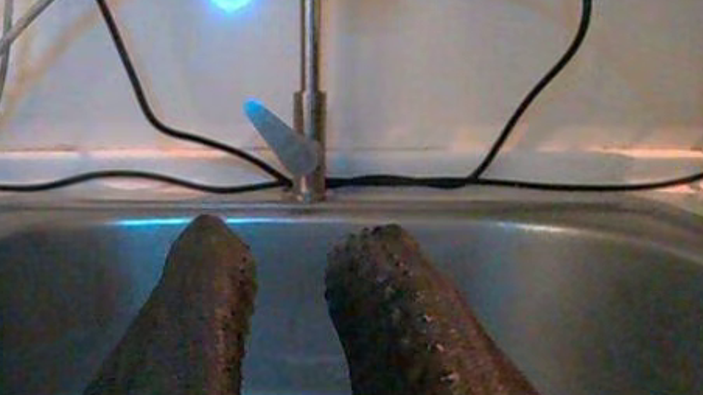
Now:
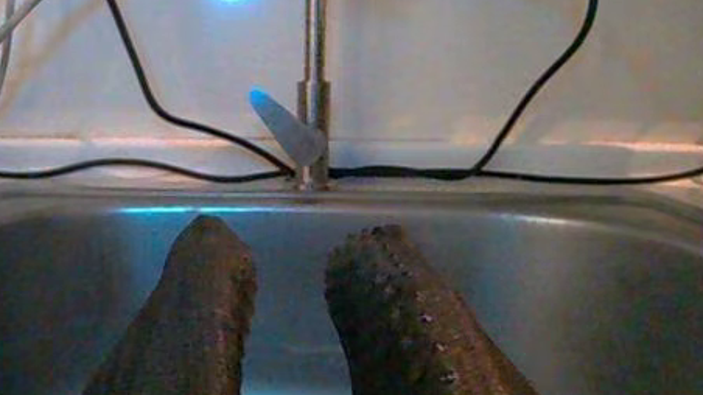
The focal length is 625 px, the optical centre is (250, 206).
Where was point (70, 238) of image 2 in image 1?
[69, 251]
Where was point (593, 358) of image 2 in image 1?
[592, 366]
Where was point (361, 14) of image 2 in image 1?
[356, 25]
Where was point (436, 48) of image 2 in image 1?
[431, 58]
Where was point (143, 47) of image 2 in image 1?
[140, 59]
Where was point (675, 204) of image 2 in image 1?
[672, 210]
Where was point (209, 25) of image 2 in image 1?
[205, 37]
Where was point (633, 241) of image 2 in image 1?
[630, 248]
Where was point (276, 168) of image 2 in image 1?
[273, 179]
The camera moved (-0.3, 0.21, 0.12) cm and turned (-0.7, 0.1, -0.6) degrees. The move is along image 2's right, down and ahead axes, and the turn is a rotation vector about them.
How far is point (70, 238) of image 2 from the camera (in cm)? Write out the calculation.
Match in image 1: (69, 251)
Lens distortion: small
With the camera's turn undone = (69, 251) rotated by (0.7, -0.1, 0.6) degrees = (68, 241)
Parallax in y = 241 - 238 = 3 px, too small to triangulate
Depth ~ 44.8 cm
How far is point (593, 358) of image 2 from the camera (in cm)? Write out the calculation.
Match in image 1: (592, 366)
Lens distortion: small
With the camera's turn undone = (592, 366) rotated by (0.7, -0.1, 0.6) degrees = (588, 361)
Parallax in x = 588 - 593 = -5 px, too small to triangulate
Depth ~ 40.9 cm
